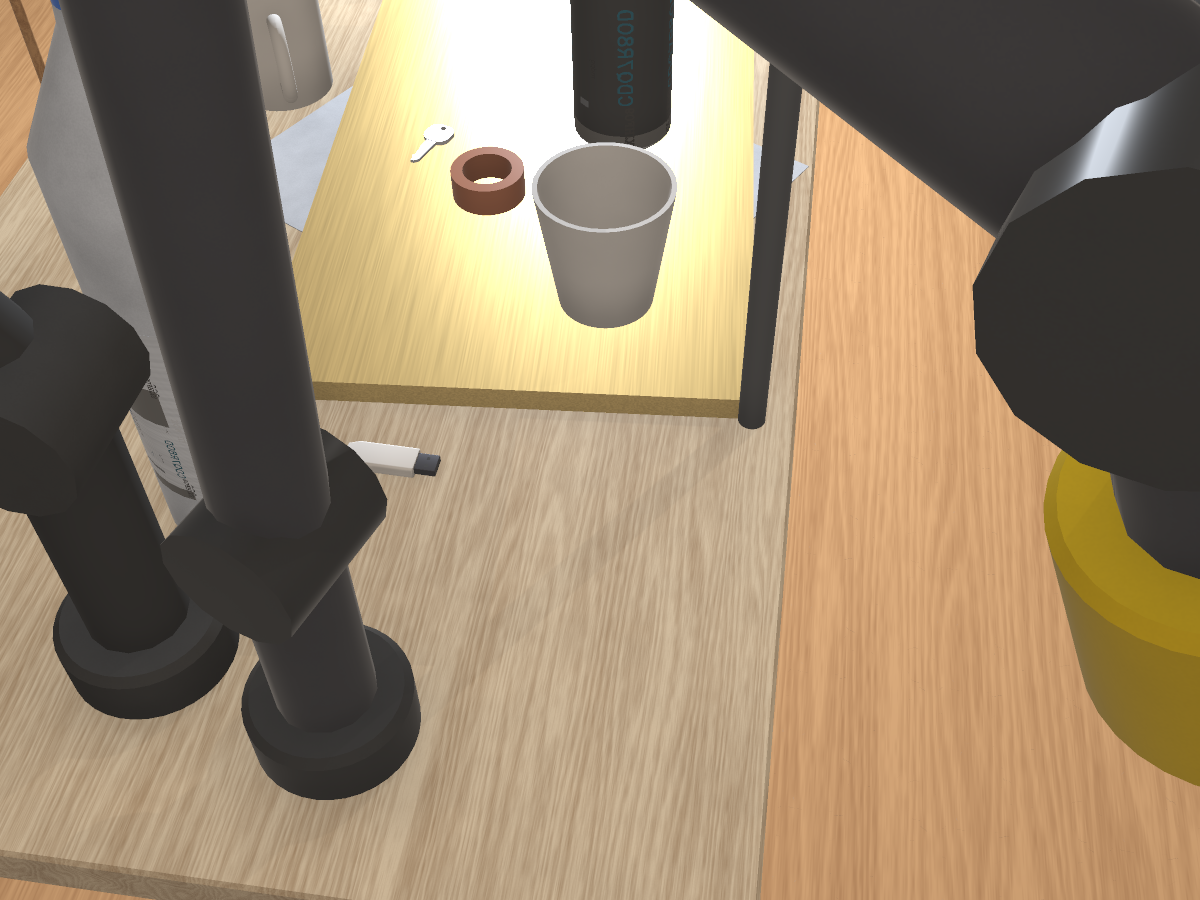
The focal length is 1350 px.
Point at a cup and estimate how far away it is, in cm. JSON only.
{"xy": [605, 198], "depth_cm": 80.2}
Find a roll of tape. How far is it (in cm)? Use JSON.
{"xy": [492, 193], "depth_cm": 85.7}
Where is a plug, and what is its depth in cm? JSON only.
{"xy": [396, 459], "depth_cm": 74.2}
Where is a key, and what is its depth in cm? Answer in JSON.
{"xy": [433, 139], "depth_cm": 92.0}
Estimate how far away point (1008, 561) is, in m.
1.660
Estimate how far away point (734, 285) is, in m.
0.821
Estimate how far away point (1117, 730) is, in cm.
29.6
